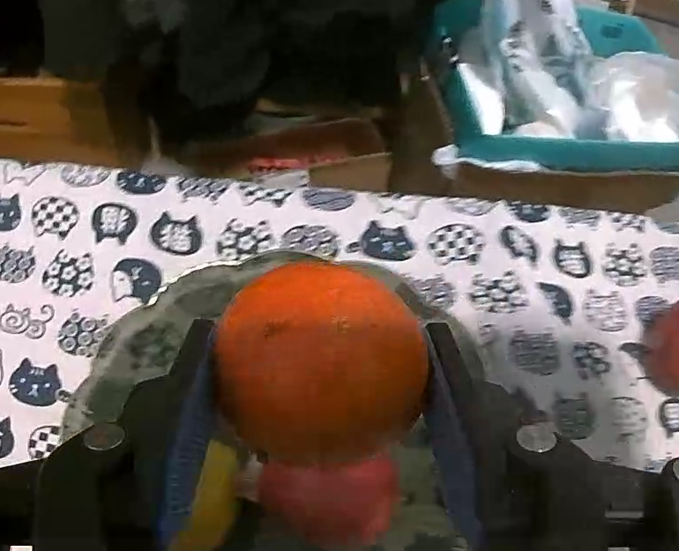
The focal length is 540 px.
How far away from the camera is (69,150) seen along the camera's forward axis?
0.778 meters

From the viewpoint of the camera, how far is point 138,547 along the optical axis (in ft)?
0.223

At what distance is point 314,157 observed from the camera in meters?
0.767

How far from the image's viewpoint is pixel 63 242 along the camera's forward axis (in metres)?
0.370

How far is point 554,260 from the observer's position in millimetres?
390

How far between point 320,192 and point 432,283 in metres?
0.109

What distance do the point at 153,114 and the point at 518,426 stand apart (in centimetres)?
86.1

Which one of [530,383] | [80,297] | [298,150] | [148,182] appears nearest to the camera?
[530,383]

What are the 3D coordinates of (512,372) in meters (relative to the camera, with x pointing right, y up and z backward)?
(0.109, -0.063, -0.328)

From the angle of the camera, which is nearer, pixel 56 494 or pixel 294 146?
pixel 56 494

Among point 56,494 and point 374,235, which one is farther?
point 374,235

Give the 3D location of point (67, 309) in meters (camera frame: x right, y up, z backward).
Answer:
(-0.192, -0.030, -0.351)

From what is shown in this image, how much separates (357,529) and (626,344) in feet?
0.826

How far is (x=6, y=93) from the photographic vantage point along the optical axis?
687 mm

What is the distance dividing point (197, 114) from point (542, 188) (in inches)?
20.34

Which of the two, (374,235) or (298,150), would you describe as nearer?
(374,235)

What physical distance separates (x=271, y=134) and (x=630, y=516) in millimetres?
780

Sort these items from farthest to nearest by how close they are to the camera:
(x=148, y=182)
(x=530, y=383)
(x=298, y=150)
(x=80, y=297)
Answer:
1. (x=298, y=150)
2. (x=148, y=182)
3. (x=80, y=297)
4. (x=530, y=383)

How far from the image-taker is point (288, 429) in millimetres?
97

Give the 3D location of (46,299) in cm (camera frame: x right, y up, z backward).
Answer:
(-21.1, -2.3, -35.2)

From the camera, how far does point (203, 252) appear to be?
379mm

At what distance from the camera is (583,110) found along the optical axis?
0.561 m

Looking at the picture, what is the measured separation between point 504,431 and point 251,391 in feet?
0.149
